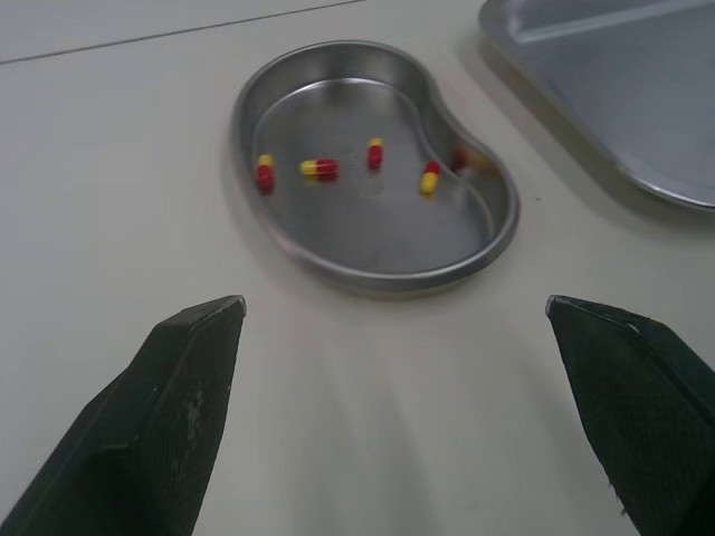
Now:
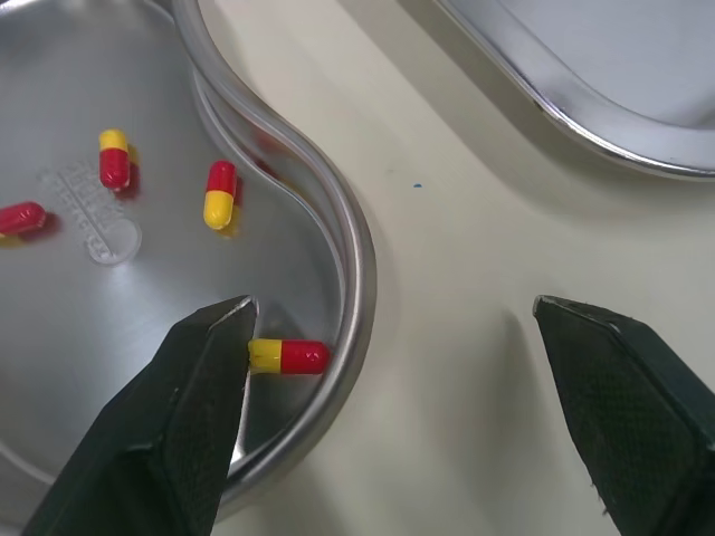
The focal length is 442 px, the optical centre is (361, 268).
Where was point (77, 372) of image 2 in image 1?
[337, 239]
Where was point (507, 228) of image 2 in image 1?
[588, 228]
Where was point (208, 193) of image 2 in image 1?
[425, 174]
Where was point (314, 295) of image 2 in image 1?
[474, 233]
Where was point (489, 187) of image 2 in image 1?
[579, 207]
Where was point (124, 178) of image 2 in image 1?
[376, 159]
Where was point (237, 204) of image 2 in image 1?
[435, 185]
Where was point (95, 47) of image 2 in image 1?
[364, 101]
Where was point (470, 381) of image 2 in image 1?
[558, 292]
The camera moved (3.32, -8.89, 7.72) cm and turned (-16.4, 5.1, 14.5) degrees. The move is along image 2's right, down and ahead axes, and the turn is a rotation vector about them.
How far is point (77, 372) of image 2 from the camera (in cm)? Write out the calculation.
Match in image 1: (337, 239)
Lens distortion: small
Without the rotation = (337, 239) rotated by (16.4, -5.1, -14.5) degrees = (271, 119)
Parallax in y = 119 − 372 = -253 px
Pixels from centre = 119 − 268 = -149 px
Depth = (focal length × move down − pixels from centre × move ahead) / parallax = (442 × (-8.89) − (-149) × 7.72) / (-253) = (-3929.38 − (-1150.28)) / (-253) = -2779.1 / (-253) = 11.0 cm
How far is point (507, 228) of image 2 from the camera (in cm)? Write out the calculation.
Match in image 1: (588, 228)
Lens distortion: small
Without the rotation = (588, 228) rotated by (16.4, -5.1, -14.5) degrees = (524, 44)
Parallax in y = 44 − 228 = -184 px
Pixels from centre = 44 − 268 = -224 px
Depth = (focal length × move down − pixels from centre × move ahead) / parallax = (442 × (-8.89) − (-224) × 7.72) / (-184) = (-3929.38 − (-1729.28)) / (-184) = -2200.1 / (-184) = 12.0 cm
